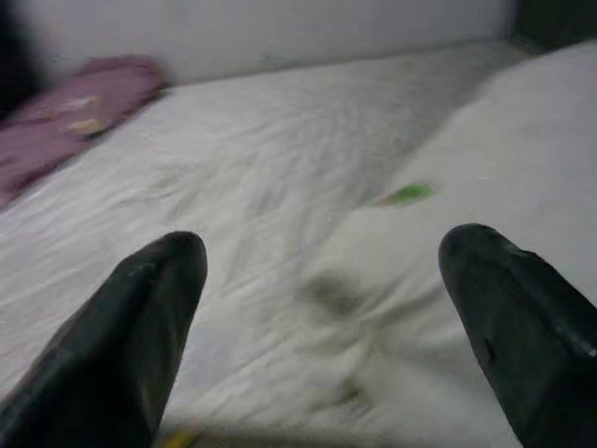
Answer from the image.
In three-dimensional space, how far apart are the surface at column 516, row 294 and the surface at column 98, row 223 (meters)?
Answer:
Just about 0.707 meters.
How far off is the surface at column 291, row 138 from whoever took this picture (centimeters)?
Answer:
Looks like 82.8 centimeters.
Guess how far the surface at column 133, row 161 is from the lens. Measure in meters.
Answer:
Its depth is about 0.875 meters.
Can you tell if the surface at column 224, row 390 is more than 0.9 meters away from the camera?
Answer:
no
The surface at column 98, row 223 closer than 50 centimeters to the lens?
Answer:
no
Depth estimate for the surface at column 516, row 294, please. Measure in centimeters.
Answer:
6.9 centimeters, roughly.
